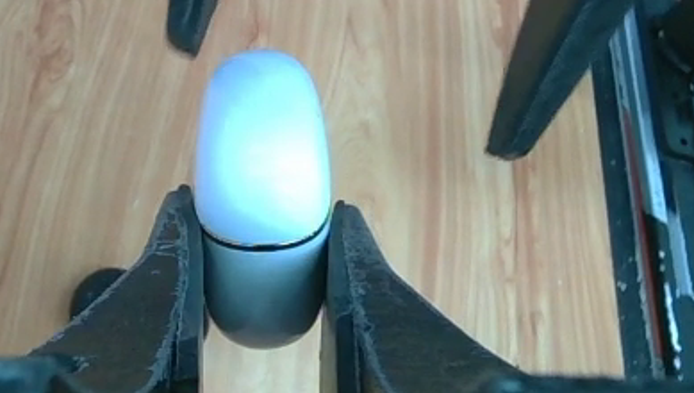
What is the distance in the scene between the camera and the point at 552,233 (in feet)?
1.647

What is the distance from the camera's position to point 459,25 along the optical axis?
1.798 feet

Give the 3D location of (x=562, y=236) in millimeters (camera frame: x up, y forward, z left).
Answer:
(-24, 503, -135)

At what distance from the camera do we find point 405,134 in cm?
49.2

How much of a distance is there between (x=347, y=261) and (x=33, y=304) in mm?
298

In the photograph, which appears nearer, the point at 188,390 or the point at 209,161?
the point at 188,390

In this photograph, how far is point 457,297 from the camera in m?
0.458

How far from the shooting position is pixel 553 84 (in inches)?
5.67

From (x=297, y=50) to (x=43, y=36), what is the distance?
0.156m

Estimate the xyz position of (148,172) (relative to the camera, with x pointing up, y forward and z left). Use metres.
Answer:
(0.013, 0.419, 0.110)

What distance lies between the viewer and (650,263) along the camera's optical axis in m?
0.527

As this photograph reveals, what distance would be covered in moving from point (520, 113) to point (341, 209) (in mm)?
40

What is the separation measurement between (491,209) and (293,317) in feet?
1.234

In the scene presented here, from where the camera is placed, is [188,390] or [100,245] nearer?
[188,390]

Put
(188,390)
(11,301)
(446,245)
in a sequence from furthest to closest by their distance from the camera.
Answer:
(446,245) → (11,301) → (188,390)

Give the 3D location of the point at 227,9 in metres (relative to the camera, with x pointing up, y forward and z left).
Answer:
(0.119, 0.482, 0.077)

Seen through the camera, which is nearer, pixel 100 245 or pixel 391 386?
pixel 391 386

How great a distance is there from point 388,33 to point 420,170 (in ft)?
0.340

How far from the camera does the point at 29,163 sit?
15.60 inches

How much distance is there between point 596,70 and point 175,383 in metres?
0.548

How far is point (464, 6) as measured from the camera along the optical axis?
55.8cm

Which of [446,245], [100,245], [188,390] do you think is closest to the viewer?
[188,390]

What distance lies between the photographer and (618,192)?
53.9 cm
